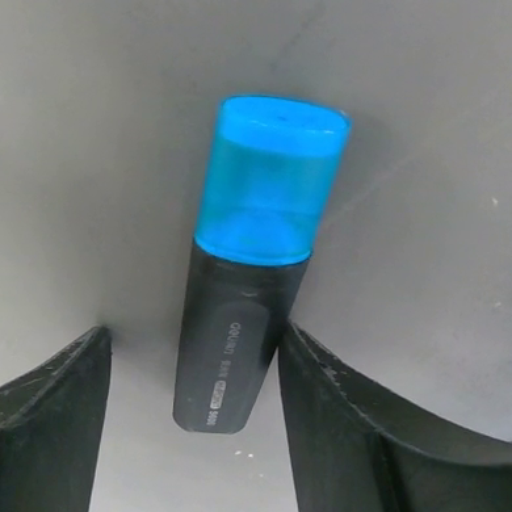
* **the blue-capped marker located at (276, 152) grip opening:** 1.1 inches
